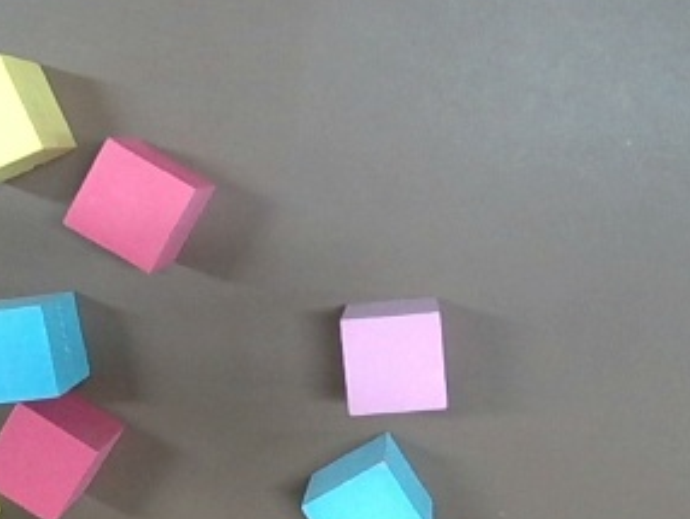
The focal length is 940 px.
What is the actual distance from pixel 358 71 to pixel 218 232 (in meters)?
0.14

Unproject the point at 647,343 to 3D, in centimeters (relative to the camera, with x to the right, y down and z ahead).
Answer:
(19.7, 5.5, 60.1)

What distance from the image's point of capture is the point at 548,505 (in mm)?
620

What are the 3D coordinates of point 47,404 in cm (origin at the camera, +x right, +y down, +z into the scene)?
(-19.2, 9.4, 59.8)

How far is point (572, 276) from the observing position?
1.967 ft

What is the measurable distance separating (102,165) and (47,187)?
0.08 m

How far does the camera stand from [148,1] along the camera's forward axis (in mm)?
600

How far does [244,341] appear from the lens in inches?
24.57

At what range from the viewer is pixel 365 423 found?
2.046 feet

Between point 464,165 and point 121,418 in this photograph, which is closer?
point 464,165

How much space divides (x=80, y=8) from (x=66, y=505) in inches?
12.45

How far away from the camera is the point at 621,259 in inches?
23.44

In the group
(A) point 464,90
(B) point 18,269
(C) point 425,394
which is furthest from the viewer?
(B) point 18,269

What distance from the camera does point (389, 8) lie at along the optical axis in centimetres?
58.8

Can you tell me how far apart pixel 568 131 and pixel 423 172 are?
94 mm

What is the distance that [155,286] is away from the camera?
2.049 feet

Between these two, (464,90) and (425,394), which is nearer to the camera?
(425,394)

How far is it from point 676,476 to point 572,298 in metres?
0.14

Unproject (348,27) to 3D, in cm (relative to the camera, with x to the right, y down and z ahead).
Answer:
(0.2, -14.3, 59.2)

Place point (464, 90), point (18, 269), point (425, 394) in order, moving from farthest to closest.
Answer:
point (18, 269)
point (464, 90)
point (425, 394)

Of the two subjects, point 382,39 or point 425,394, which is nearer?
point 425,394

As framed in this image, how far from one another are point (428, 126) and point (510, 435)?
8.27 inches

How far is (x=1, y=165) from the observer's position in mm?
561
